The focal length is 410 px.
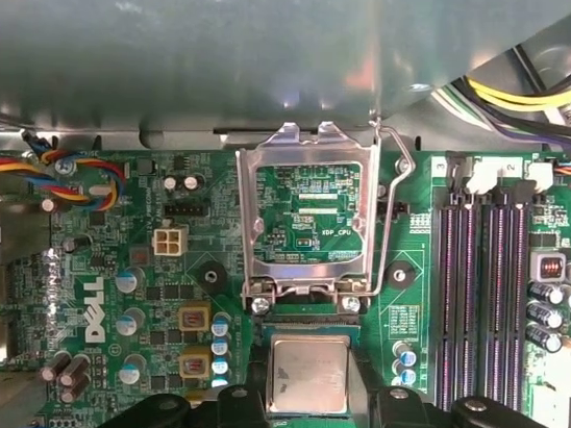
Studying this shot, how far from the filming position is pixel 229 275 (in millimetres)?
162

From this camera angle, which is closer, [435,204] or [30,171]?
[30,171]

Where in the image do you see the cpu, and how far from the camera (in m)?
(307, 368), 0.158 m

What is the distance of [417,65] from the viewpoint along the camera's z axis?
2.95 inches

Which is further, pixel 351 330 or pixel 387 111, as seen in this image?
pixel 351 330

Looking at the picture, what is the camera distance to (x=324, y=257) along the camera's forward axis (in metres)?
0.16

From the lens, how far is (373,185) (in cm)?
13.9

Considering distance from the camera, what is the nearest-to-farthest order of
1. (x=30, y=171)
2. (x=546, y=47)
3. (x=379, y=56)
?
(x=379, y=56) → (x=30, y=171) → (x=546, y=47)

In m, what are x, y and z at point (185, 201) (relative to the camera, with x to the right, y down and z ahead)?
(-0.038, -0.005, 0.156)

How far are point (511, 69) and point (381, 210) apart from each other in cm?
8.6

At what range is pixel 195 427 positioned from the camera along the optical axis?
99 millimetres

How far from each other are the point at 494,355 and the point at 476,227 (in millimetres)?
52

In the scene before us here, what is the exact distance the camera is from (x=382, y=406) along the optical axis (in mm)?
107

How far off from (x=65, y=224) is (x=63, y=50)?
10.9 cm

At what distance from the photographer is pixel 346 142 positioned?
0.13 meters

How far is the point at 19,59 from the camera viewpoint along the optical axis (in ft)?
0.23

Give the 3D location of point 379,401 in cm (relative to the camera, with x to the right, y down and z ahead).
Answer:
(2.5, 5.0, 10.9)

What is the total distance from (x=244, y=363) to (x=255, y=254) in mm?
44
